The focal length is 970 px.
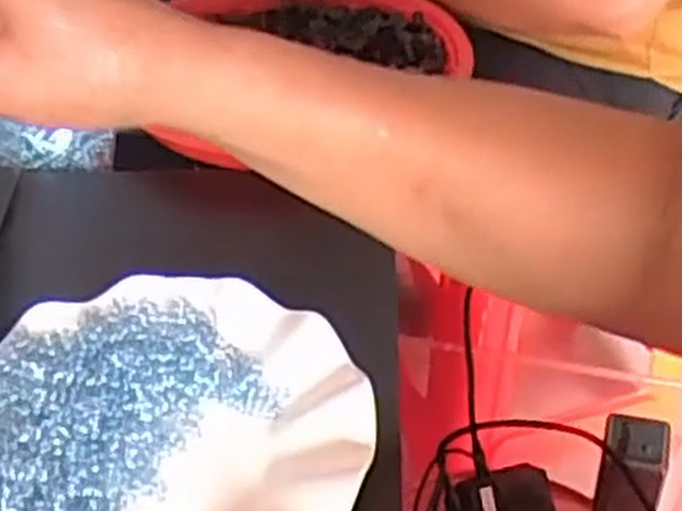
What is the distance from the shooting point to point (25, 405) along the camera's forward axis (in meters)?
0.394

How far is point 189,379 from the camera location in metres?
0.422

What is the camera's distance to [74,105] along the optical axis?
1.054ft

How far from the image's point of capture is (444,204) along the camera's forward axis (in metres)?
0.366

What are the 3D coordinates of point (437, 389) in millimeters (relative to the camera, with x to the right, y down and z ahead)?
(121, 170, 1219)

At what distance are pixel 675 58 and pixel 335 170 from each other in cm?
67.5

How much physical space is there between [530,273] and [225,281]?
150mm

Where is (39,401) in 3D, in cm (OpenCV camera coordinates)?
(-12.6, 6.1, 39.5)

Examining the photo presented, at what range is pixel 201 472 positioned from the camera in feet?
1.306

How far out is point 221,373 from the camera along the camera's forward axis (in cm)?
42.7

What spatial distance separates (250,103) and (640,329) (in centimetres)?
17.8

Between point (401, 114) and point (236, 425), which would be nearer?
point (401, 114)

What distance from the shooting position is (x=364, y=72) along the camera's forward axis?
0.367 meters

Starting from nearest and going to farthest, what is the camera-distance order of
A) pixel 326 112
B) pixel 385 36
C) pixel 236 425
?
1. pixel 326 112
2. pixel 236 425
3. pixel 385 36

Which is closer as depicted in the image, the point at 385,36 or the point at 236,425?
the point at 236,425

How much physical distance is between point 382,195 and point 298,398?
0.345 ft

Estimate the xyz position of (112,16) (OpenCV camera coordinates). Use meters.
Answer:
(-0.074, -0.076, 0.313)

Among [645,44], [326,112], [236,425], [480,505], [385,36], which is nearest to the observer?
[326,112]

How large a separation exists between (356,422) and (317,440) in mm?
18

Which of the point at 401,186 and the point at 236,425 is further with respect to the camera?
the point at 236,425

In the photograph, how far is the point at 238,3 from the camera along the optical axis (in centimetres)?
73.8

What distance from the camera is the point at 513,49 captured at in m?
0.897

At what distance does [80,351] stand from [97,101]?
13.9 cm
